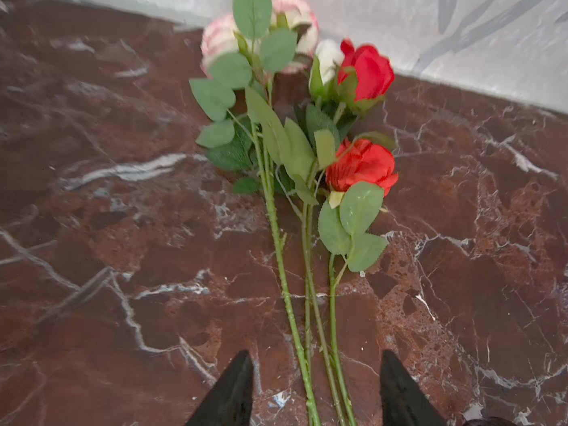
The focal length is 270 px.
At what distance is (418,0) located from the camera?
1.014 feet

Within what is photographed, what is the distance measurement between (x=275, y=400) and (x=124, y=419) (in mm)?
107

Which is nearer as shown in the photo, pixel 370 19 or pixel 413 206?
pixel 413 206

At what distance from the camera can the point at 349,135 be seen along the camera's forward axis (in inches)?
12.32

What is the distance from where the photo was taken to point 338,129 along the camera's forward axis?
26.1cm

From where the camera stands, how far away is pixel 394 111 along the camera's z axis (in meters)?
0.33

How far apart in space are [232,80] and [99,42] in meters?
0.16

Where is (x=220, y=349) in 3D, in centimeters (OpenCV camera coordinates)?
(-5.0, 10.3, 22.9)

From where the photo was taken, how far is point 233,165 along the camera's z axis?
266mm

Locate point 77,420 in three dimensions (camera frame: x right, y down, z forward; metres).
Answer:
(-0.142, 0.135, 0.208)

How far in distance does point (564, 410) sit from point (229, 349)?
323mm

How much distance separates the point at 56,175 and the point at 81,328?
129mm

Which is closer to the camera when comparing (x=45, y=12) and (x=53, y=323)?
(x=53, y=323)

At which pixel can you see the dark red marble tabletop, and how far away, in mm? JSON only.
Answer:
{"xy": [76, 264], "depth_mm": 243}

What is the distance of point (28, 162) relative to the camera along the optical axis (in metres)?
0.27

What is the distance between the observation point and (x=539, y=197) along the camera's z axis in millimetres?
312

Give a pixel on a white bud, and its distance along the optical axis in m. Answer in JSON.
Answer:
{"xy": [327, 56], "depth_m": 0.286}

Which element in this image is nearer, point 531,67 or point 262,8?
point 262,8

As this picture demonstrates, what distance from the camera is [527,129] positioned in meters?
0.35
